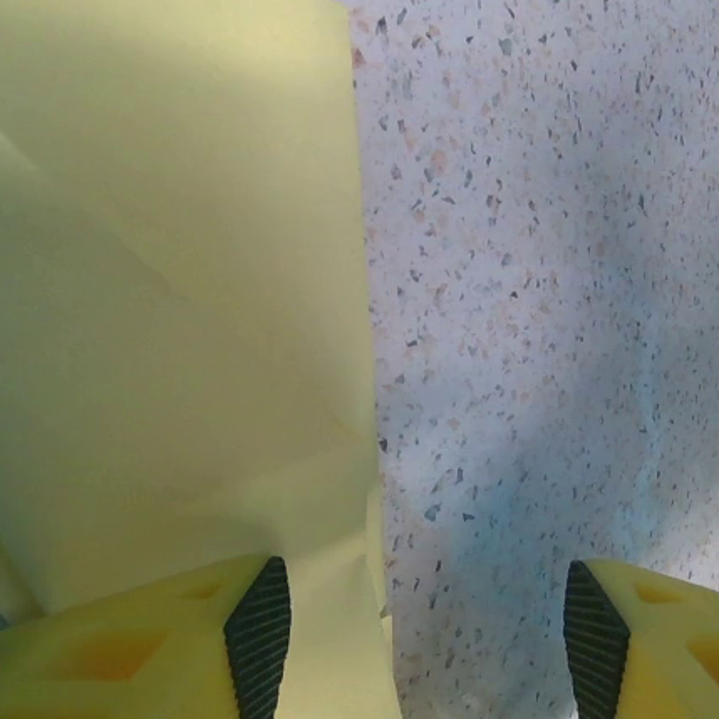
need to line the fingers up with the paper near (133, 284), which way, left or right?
Left, as far as I can tell.
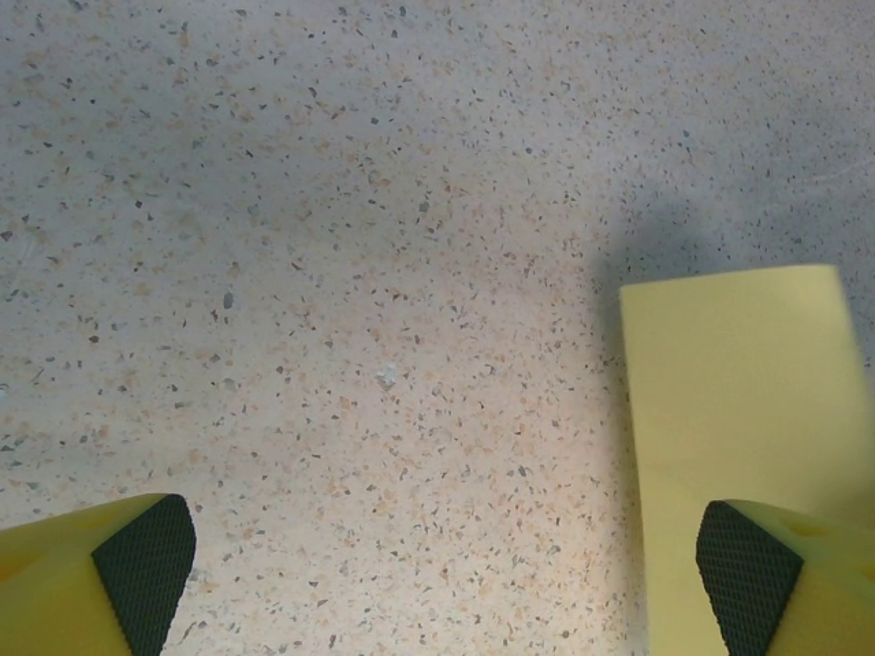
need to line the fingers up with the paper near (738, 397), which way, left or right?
Right, as far as I can tell.
